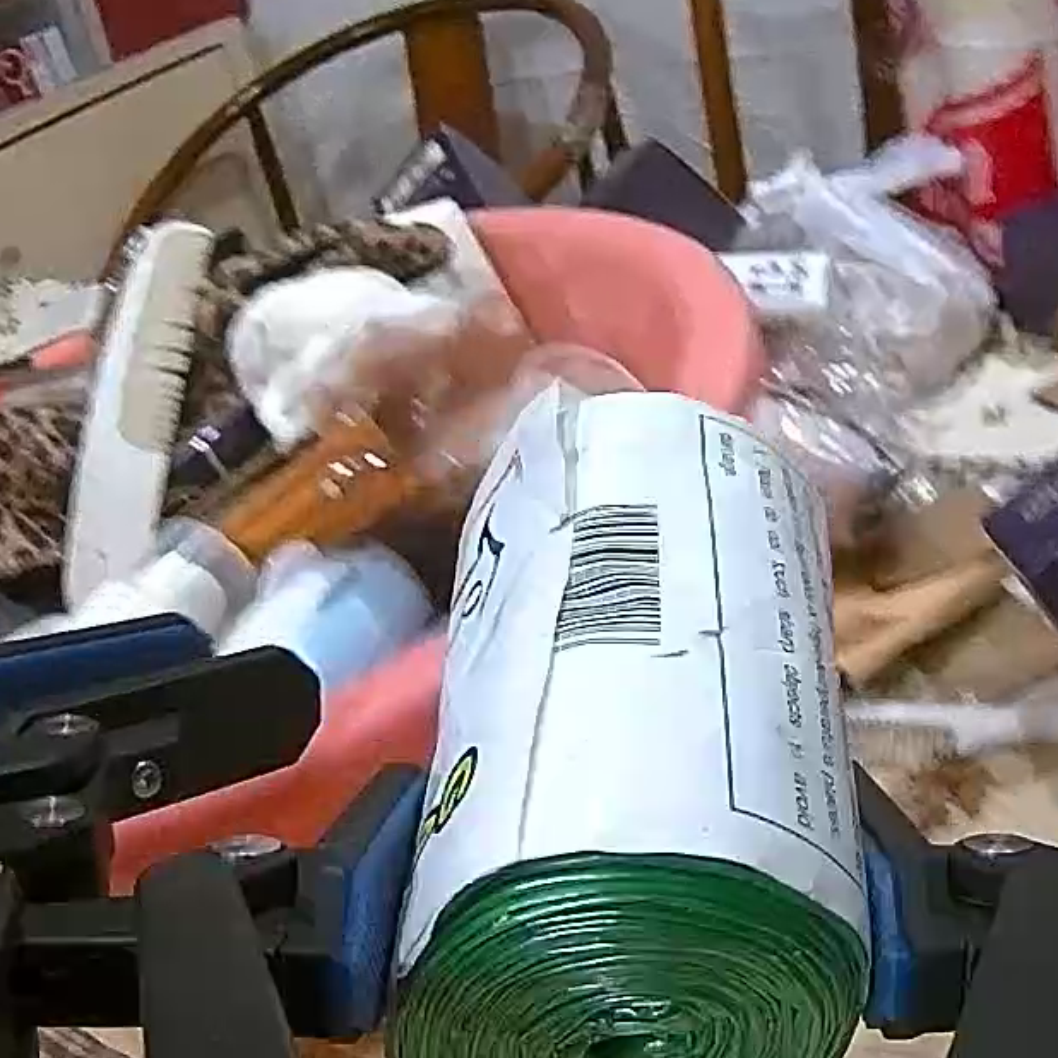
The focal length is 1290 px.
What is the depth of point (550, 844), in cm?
9.5
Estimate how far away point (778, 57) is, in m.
1.468
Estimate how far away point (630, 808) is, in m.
0.097
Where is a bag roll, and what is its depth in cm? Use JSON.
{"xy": [642, 728], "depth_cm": 10.5}
